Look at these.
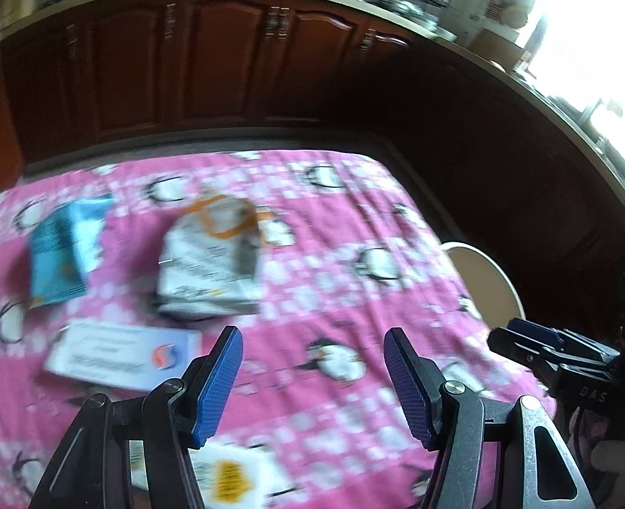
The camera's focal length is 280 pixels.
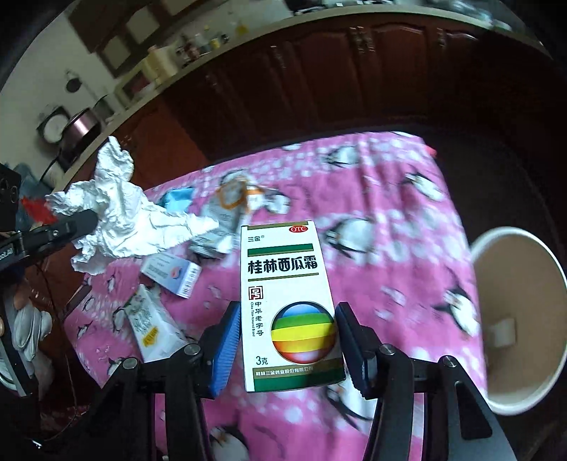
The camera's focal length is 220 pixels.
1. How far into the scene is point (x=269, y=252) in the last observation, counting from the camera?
Point (x=269, y=252) in the last observation sits 13.0 centimetres from the camera.
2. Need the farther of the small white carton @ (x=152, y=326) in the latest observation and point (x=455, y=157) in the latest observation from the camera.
Between point (x=455, y=157) in the latest observation and the small white carton @ (x=152, y=326) in the latest observation, the one that lies farther from the camera is point (x=455, y=157) in the latest observation.
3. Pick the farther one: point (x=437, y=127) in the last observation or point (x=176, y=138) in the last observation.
Seen from the camera, of point (x=437, y=127) in the last observation and point (x=176, y=138) in the last observation the further one is point (x=176, y=138) in the last observation.
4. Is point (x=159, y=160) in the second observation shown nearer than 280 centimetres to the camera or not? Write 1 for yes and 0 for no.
1
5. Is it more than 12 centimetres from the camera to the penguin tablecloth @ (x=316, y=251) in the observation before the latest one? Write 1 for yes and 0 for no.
1
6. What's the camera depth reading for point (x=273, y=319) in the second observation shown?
Point (x=273, y=319) in the second observation shown has a depth from the camera of 10.4 centimetres.
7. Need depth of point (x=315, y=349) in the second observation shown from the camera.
The camera is separated from point (x=315, y=349) in the second observation shown by 9.3 centimetres.
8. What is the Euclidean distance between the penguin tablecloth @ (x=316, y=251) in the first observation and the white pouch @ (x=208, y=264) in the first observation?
The distance separating the penguin tablecloth @ (x=316, y=251) in the first observation and the white pouch @ (x=208, y=264) in the first observation is roughly 10.8 centimetres.
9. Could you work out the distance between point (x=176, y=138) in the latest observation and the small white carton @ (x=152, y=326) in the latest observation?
distance from point (x=176, y=138) in the latest observation to the small white carton @ (x=152, y=326) in the latest observation is roughly 137.9 centimetres
